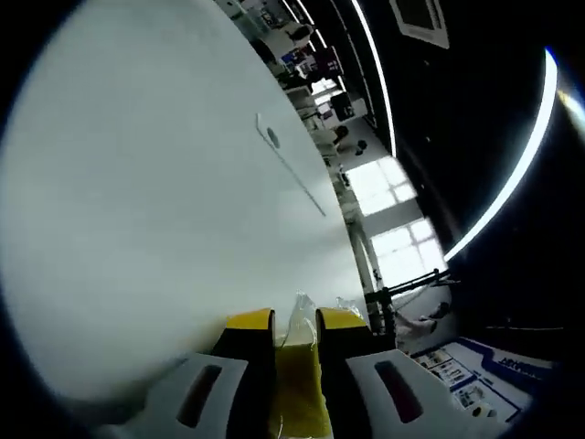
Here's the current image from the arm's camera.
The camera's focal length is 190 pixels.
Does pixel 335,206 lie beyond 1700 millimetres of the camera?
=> no
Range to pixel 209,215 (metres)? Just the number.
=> 0.112
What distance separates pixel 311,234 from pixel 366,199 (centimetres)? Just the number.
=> 534.9
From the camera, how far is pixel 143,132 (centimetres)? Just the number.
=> 7.3
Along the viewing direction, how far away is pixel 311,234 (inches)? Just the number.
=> 12.1
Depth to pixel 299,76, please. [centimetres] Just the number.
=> 220.8
